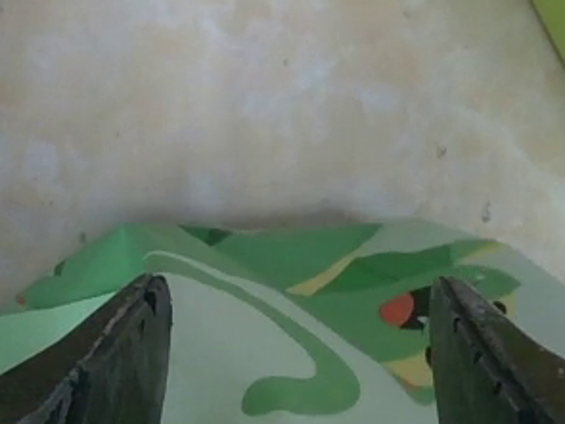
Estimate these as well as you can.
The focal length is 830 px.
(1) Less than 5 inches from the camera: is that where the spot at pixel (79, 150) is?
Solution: no
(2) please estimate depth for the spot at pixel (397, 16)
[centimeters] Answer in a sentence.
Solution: Along the camera's viewing axis, the spot at pixel (397, 16) is 36.9 centimeters out.
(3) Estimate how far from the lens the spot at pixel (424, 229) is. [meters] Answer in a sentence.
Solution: The range from the camera to the spot at pixel (424, 229) is 0.332 meters.
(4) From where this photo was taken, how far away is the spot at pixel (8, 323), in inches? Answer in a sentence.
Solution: The camera sees the spot at pixel (8, 323) at a depth of 11.9 inches.
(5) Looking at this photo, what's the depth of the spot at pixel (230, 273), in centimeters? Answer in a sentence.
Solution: From where the picture was taken, the spot at pixel (230, 273) is about 29.9 centimeters away.
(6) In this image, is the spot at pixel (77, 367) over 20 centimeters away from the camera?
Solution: no
